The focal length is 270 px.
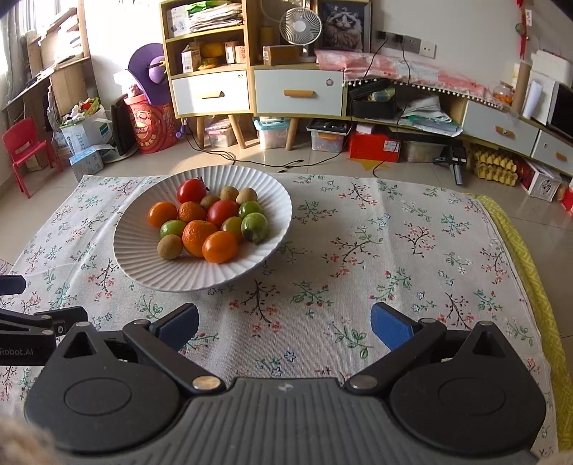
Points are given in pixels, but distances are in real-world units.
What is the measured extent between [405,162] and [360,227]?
97.0cm

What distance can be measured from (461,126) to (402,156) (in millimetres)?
322

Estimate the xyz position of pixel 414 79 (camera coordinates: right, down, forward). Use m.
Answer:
(0.509, -0.641, 0.804)

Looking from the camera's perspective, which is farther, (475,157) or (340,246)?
(475,157)

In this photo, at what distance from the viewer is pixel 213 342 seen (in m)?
0.217

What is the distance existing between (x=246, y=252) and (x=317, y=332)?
0.330 feet

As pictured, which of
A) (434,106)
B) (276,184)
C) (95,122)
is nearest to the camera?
(276,184)

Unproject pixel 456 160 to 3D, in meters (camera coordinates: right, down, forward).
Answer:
(0.743, -0.360, 0.936)

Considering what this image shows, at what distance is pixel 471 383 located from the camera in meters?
0.046

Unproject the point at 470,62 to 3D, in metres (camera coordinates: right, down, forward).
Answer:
(0.916, -0.892, 0.835)

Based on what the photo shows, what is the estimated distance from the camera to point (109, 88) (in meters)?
1.219

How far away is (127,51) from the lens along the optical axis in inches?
41.04

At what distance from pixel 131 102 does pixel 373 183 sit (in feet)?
4.235

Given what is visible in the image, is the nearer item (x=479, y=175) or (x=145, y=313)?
(x=145, y=313)

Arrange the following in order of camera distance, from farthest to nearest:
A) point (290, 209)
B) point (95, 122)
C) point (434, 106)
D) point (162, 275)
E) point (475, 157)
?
point (95, 122) > point (475, 157) > point (434, 106) > point (290, 209) > point (162, 275)

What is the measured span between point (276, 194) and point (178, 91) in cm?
102.6

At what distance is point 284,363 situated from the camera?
0.661ft

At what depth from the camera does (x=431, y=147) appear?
3.358ft

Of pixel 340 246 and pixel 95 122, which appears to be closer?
pixel 340 246

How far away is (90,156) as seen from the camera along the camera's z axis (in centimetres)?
112.0

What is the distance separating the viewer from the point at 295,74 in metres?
0.882

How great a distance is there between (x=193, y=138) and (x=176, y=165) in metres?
0.261

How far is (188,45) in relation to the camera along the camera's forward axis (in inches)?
34.15
